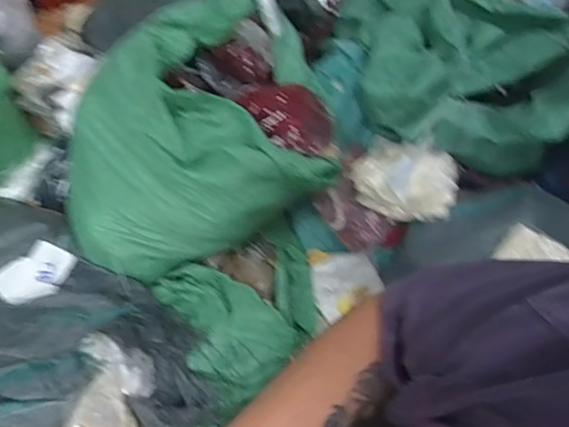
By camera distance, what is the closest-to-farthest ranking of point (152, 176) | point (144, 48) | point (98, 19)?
point (144, 48) → point (152, 176) → point (98, 19)

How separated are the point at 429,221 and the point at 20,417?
1177 millimetres

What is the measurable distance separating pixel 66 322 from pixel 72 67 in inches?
37.70

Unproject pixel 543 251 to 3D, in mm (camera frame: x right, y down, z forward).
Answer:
(665, 98, 1163)

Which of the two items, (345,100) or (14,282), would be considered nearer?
(14,282)

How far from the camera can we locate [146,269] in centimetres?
124.5

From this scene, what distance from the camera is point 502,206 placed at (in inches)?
53.49

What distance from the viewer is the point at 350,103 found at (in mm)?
1369

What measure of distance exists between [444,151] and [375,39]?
0.402m

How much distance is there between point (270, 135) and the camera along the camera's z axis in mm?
1213

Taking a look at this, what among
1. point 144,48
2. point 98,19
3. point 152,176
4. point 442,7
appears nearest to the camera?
point 144,48

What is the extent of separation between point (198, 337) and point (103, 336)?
23.5 cm

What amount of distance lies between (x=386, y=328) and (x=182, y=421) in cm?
92.1

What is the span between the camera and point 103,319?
44.28 inches

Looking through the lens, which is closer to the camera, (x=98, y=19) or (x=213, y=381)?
(x=213, y=381)

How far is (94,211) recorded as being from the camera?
1.214m

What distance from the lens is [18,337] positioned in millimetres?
1177

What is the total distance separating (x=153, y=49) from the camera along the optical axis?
41.06 inches

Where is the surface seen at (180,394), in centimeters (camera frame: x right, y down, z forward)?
(-26.1, 45.7, 120.2)

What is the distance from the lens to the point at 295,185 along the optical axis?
1114mm

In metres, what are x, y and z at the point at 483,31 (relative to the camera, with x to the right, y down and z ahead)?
(0.579, -0.527, 1.305)

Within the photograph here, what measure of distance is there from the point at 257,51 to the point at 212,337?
2.603 ft

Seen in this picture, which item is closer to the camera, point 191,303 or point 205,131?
point 205,131
